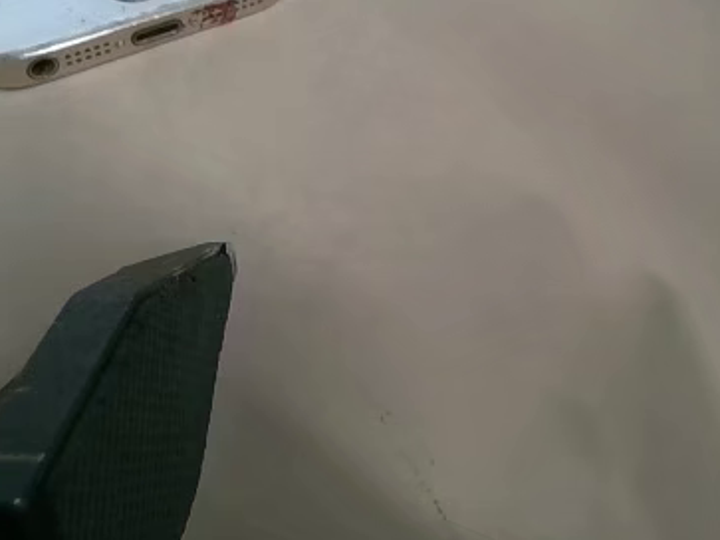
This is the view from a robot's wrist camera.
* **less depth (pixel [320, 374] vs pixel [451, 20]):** pixel [320, 374]
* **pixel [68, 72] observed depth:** 117 mm
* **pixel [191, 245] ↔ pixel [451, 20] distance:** 63 mm
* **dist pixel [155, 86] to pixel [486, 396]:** 67 mm
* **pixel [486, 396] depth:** 104 mm
